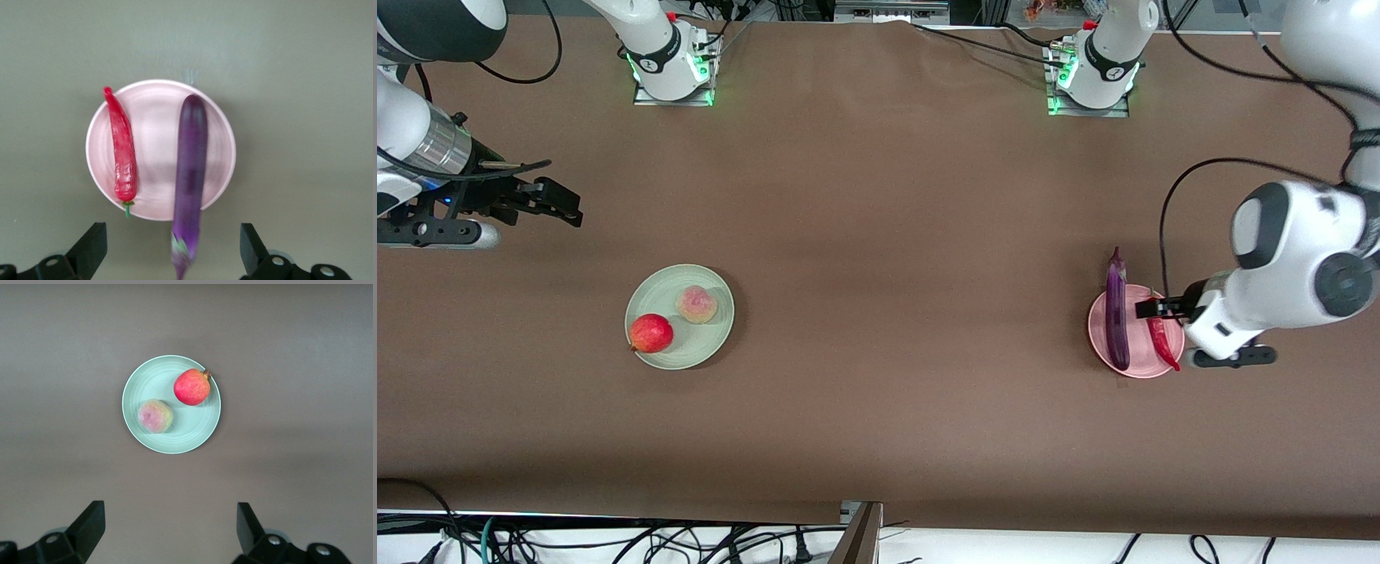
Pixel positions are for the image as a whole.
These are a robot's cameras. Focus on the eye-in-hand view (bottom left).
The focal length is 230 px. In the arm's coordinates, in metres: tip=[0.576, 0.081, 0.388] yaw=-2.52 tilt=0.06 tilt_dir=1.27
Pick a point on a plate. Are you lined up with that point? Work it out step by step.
Plate: at (192, 427)
Where the gripper would land: (189, 425)
Error right in the image ≈ 0.006 m
Error up in the image ≈ -0.003 m
Image right, in the arm's axes = (cos(yaw), sin(yaw)) = (cos(-2.52), sin(-2.52)) = (-0.813, -0.582)
Image up, in the arm's axes = (-sin(yaw), cos(yaw)) = (0.582, -0.813)
Move = error right × image right + error up × image up = 0.006 × (-0.813, -0.582) + (-0.003) × (0.582, -0.813) = (-0.007, -0.001) m
New position = tip + move = (0.576, 0.081) + (-0.007, -0.001) = (0.569, 0.080) m
Length of the move = √((-0.007)² + (-0.001)²) = 0.007 m
Lined up (within 0.02 m)? 0.007 < 0.02, so yes
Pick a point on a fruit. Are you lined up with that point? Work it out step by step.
Fruit: at (192, 386)
Where the gripper would land: (189, 425)
Error right in the image ≈ 0.009 m
Error up in the image ≈ 0.092 m
Image right, in the arm's axes = (cos(yaw), sin(yaw)) = (cos(-2.52), sin(-2.52)) = (-0.813, -0.582)
Image up, in the arm's axes = (-sin(yaw), cos(yaw)) = (0.582, -0.813)
Move = error right × image right + error up × image up = 0.009 × (-0.813, -0.582) + 0.092 × (0.582, -0.813) = (0.046, -0.080) m
New position = tip + move = (0.576, 0.081) + (0.046, -0.080) = (0.622, 0.001) m
Length of the move = √(0.046² + (-0.080)²) = 0.092 m
Lined up (within 0.02 m)? 0.092 ≥ 0.02, so no
